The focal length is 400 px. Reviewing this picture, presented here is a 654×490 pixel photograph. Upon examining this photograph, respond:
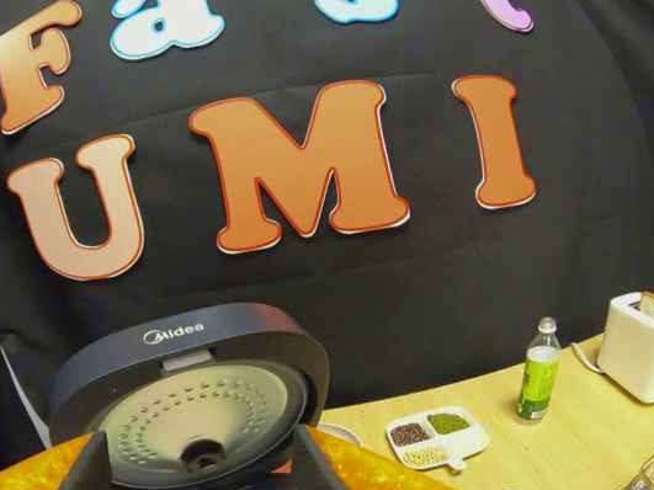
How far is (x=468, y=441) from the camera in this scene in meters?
0.547

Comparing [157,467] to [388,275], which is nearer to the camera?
[157,467]

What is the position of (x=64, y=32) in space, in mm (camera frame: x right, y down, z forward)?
(-521, -568, 616)

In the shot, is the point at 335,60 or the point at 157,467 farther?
the point at 335,60

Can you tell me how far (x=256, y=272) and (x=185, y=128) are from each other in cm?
33.8

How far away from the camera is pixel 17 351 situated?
739mm

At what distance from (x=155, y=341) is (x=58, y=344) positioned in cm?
83.9

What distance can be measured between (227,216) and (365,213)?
25.2 cm

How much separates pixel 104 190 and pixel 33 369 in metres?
0.603

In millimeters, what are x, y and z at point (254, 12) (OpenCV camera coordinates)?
(-95, -517, 644)

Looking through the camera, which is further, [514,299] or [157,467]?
[514,299]

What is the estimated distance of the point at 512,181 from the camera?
2.322 ft

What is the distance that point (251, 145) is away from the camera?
2.218ft

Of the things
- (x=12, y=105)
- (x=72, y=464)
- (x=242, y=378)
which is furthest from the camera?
(x=12, y=105)

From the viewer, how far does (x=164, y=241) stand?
714 mm

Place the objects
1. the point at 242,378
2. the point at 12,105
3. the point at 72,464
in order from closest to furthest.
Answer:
1. the point at 72,464
2. the point at 242,378
3. the point at 12,105

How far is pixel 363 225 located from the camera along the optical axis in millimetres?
721

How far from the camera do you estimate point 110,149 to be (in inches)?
26.23

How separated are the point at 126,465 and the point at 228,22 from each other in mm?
816

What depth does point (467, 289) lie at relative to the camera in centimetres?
74.4

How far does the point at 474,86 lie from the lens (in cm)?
68.5

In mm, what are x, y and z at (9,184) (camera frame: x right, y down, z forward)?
(-696, -177, 664)

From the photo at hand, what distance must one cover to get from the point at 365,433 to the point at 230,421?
1.375 feet
